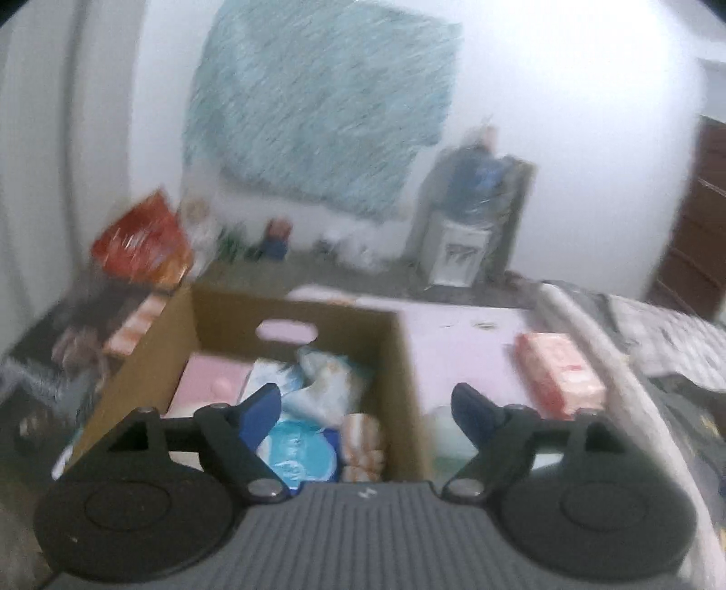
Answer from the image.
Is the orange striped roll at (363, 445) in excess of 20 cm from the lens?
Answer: Yes.
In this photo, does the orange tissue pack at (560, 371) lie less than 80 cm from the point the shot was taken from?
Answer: Yes.
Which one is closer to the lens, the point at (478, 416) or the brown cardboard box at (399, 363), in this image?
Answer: the point at (478, 416)
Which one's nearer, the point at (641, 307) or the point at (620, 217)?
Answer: The point at (641, 307) is in front.
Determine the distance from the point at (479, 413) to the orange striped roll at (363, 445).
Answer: It's about 25.8 cm.
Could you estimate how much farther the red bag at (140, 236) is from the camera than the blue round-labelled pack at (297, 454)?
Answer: Roughly 85.9 cm farther from the camera.
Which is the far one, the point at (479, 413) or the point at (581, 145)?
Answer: The farther one is the point at (581, 145).
